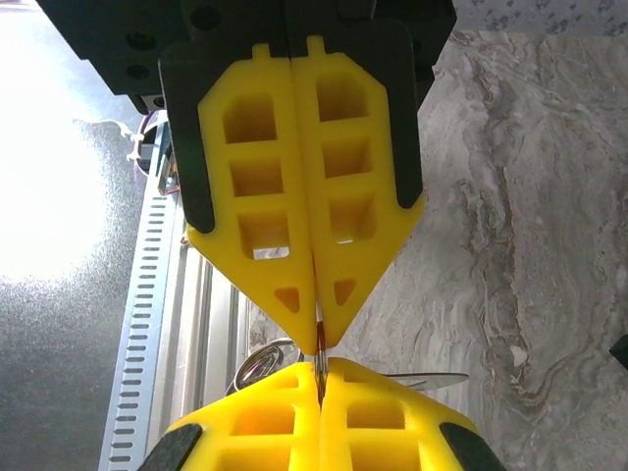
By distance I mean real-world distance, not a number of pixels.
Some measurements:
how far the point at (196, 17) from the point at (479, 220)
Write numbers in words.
forty-six centimetres

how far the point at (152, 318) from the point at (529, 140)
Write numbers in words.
fifty-four centimetres

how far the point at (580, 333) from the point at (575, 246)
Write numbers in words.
eleven centimetres

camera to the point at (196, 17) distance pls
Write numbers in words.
eight centimetres

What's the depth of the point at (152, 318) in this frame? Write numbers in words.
forty centimetres

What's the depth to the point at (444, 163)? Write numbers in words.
fifty-one centimetres

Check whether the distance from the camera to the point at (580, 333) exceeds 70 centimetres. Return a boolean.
false

